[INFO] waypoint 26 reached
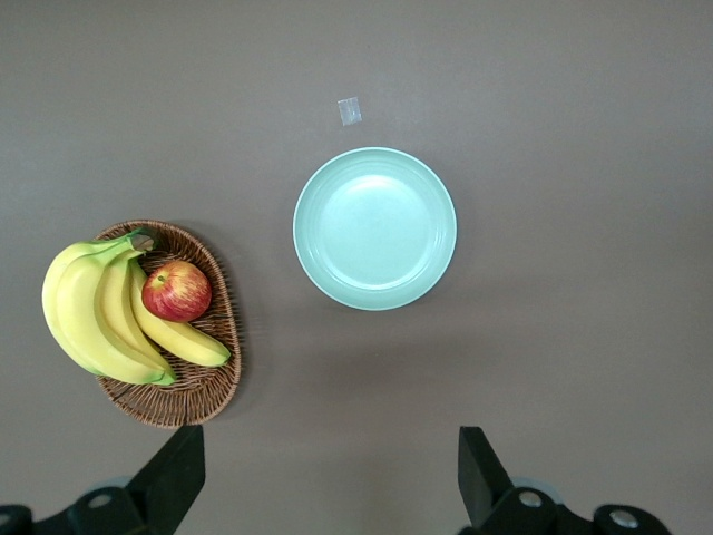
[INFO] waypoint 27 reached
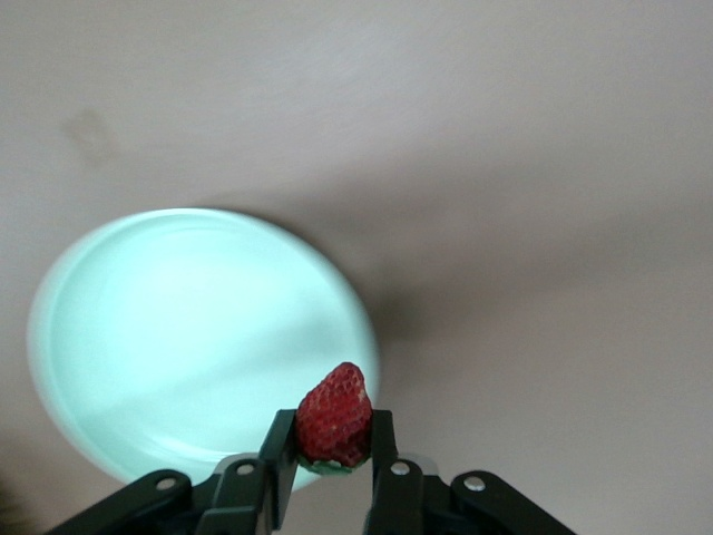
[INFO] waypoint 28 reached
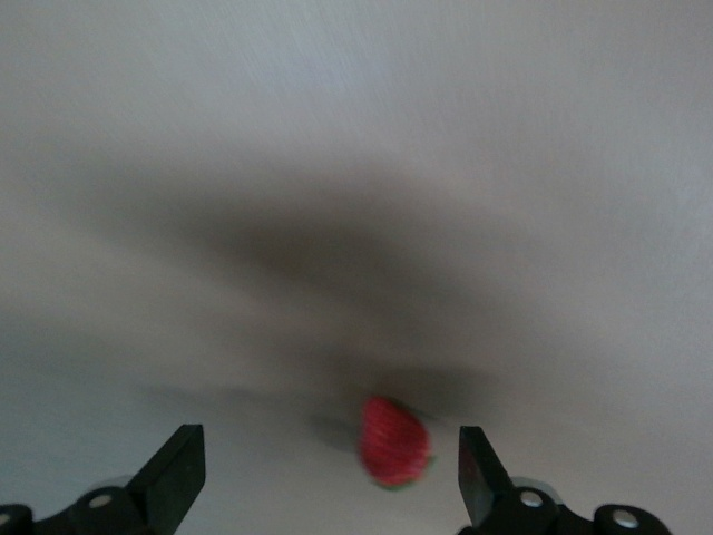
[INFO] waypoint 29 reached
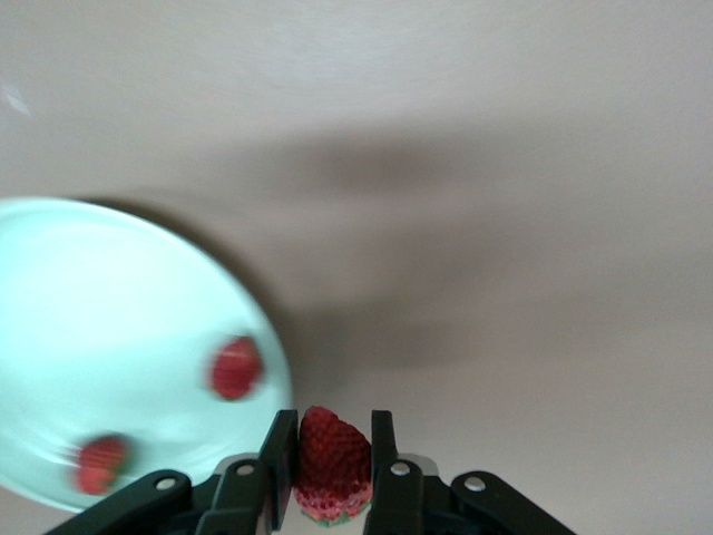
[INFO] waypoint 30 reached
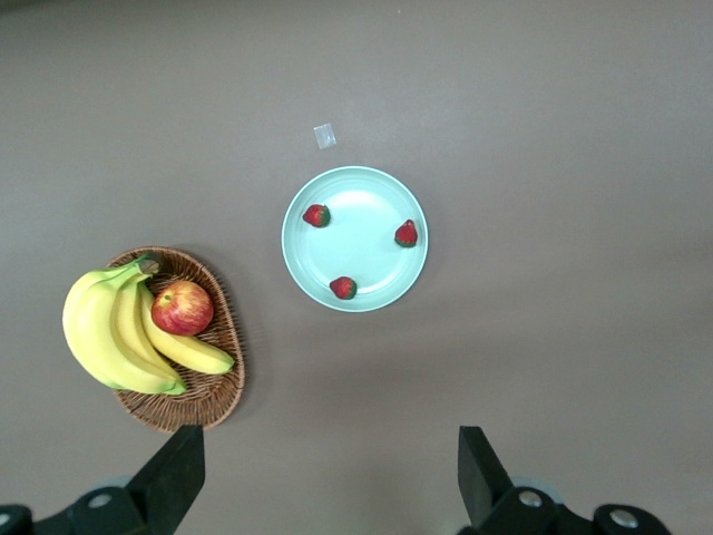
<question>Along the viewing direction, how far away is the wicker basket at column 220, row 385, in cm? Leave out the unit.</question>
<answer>63.8</answer>
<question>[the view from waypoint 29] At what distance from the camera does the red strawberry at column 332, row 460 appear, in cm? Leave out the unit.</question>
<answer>13.9</answer>
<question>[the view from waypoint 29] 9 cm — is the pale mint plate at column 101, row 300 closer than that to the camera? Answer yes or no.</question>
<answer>No</answer>
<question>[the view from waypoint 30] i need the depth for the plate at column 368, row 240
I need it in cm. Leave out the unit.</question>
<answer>60.2</answer>
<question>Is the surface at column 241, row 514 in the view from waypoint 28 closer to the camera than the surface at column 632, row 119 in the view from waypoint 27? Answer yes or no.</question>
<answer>Yes</answer>
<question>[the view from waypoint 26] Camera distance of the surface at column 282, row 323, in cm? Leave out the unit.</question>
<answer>57.6</answer>
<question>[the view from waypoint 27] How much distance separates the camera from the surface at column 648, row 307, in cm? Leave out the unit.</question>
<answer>27.3</answer>
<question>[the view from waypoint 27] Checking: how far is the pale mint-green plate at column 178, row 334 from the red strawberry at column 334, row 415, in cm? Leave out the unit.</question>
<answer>16.8</answer>
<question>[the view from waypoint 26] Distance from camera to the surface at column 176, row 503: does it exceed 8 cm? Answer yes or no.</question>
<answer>Yes</answer>
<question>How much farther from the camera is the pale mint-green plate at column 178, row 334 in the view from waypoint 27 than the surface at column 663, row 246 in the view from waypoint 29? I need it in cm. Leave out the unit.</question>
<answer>5.0</answer>
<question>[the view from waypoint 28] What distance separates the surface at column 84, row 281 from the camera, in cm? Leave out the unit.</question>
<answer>16.2</answer>
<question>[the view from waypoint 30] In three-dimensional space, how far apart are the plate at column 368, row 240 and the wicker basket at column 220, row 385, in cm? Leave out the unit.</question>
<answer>30.6</answer>
